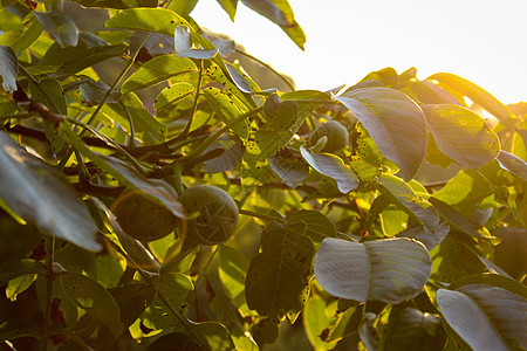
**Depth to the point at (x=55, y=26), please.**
About 69.0 cm

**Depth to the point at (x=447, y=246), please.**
About 76.6 cm

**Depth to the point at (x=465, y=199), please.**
About 79.6 cm

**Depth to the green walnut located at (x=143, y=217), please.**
About 55.5 cm

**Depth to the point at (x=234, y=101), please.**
About 67.6 cm

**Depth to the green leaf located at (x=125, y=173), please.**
About 48.8 cm

